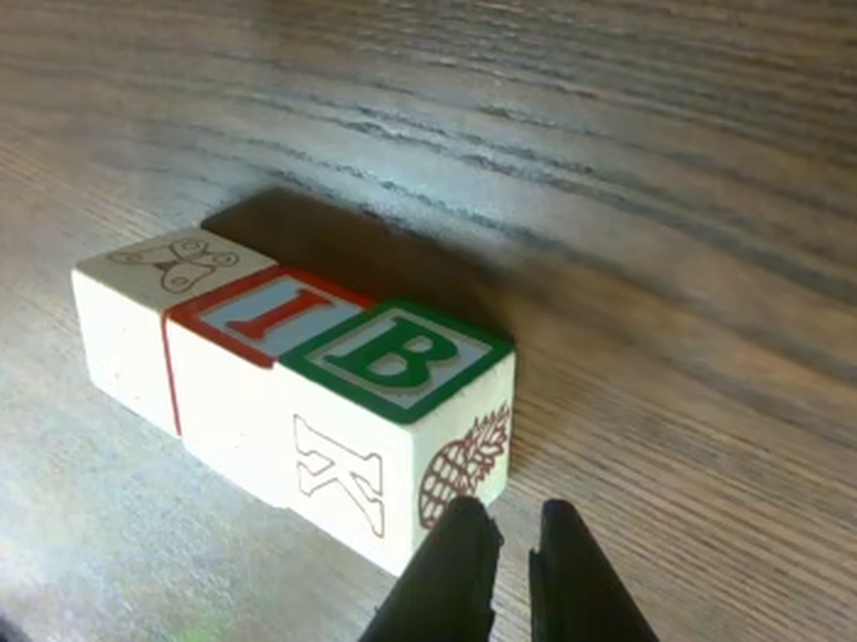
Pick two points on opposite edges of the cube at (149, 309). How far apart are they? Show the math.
Physical size: about 3.9 cm
Edges: (104, 390), (195, 228)
Apparent size = sqrt((195 - 104)^2 + (390 - 228)^2) = 186 px
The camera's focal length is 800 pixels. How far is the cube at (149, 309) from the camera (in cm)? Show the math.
Distance = focal length * physical size / apparent size = 800 * 3.9 / 186 = 16.8 cm
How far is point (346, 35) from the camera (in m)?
0.14
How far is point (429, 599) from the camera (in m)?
0.07
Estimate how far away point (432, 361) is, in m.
0.13
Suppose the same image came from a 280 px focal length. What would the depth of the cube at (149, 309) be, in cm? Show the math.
Distance = focal length * physical size / apparent size = 280 * 3.9 / 186 = 5.9 cm
